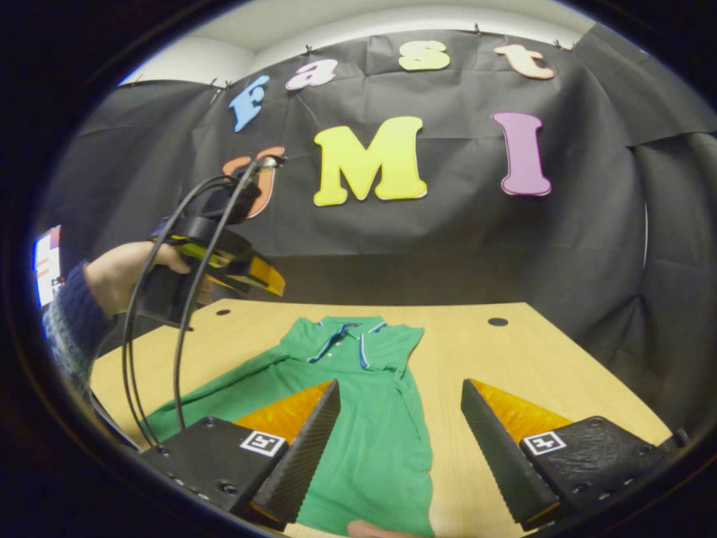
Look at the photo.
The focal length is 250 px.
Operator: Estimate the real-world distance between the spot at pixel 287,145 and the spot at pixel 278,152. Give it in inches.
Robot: It's about 1.8in.
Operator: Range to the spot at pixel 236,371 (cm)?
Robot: It's about 39.4cm away.
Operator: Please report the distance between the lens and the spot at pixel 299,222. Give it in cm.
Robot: I'd estimate 78.8cm.
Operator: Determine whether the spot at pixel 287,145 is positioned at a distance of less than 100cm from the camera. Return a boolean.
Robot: True
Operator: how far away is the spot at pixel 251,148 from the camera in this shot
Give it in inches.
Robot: 32.4in.
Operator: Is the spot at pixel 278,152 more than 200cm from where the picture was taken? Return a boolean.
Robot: False
